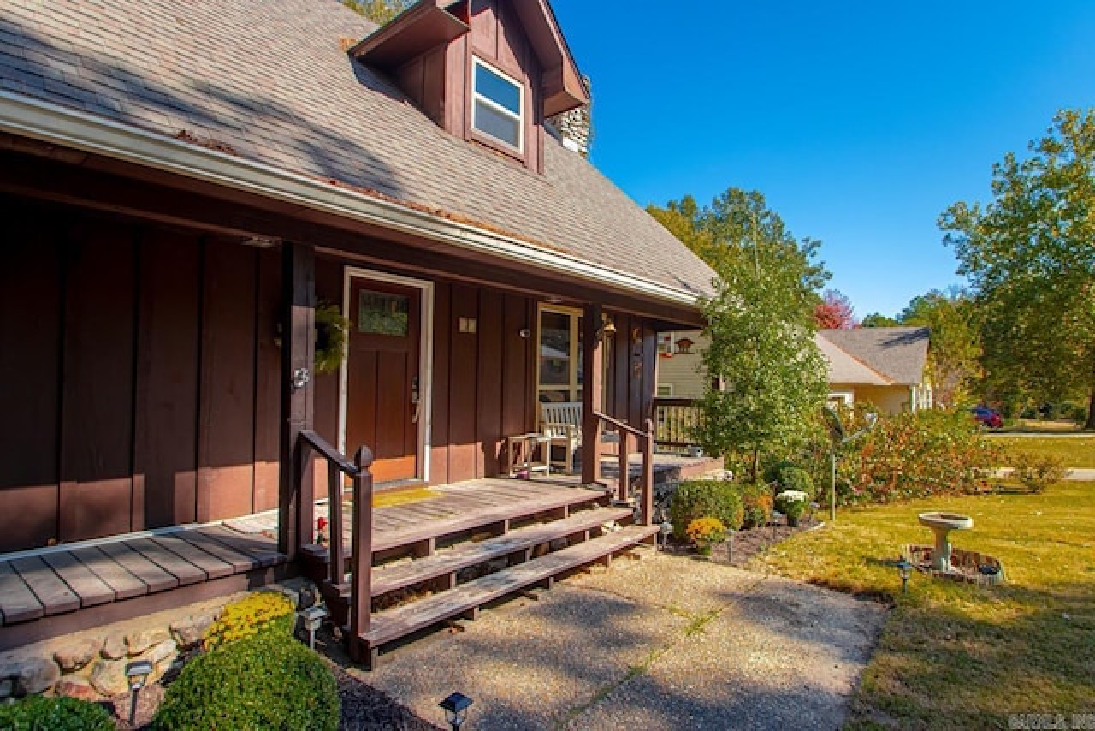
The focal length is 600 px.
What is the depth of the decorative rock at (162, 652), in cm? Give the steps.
Edge pixels: (142, 658), (177, 646)
Real size: about 19.2 cm
Apparent size = sqrt((177 - 142)^2 + (658 - 646)^2) = 37 px
Depth = focal length * real size / apparent size = 600 * 19.2 / 37 = 311.4 cm
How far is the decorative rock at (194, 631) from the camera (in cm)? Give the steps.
Edge pixels: (171, 631), (212, 619)
Real size: about 23.4 cm
Apparent size = sqrt((212 - 171)^2 + (631 - 619)^2) = 43 px
Depth = focal length * real size / apparent size = 600 * 23.4 / 43 = 326.5 cm
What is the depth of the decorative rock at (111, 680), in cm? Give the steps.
Edge pixels: (89, 678), (126, 678)
Real size: about 18.6 cm
Apparent size = 126 - 89 = 37 px
Depth = focal length * real size / apparent size = 600 * 18.6 / 37 = 301.6 cm
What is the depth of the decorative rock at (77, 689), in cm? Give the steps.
Edge pixels: (55, 685), (99, 695)
Real size: about 21.7 cm
Apparent size = sqrt((99 - 55)^2 + (695 - 685)^2) = 45 px
Depth = focal length * real size / apparent size = 600 * 21.7 / 45 = 289.3 cm
